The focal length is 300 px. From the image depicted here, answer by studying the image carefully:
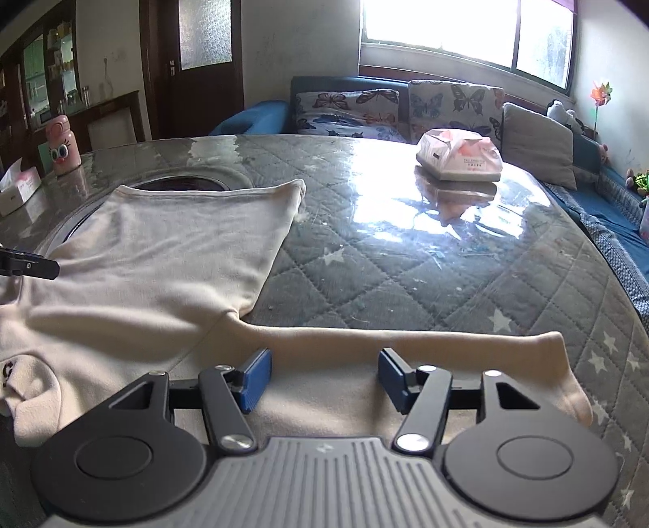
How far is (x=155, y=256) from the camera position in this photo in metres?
0.25

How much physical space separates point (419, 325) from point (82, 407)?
0.23m

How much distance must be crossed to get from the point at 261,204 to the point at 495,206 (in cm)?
29.8

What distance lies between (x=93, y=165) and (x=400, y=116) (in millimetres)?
1627

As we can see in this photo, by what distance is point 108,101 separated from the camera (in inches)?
59.53

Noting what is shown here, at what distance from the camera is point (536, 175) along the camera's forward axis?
1442 mm

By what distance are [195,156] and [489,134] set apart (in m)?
1.73

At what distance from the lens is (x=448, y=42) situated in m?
1.83

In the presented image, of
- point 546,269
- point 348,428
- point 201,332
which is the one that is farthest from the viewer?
point 546,269

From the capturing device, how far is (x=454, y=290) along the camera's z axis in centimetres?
22.6

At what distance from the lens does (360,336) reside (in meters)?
0.17

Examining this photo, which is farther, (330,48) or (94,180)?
(330,48)

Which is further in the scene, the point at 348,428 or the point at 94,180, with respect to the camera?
the point at 94,180

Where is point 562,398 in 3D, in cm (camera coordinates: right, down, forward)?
(16.0, 7.8, 14.4)

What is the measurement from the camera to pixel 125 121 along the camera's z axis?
5.962 ft

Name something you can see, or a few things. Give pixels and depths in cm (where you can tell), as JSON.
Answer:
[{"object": "tissue pack", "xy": [460, 156], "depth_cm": 37.7}, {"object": "tissue box", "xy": [18, 190]}]

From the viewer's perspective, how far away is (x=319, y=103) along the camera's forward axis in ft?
5.12

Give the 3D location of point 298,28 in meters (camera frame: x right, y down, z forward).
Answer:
(-0.164, -1.630, 1.437)
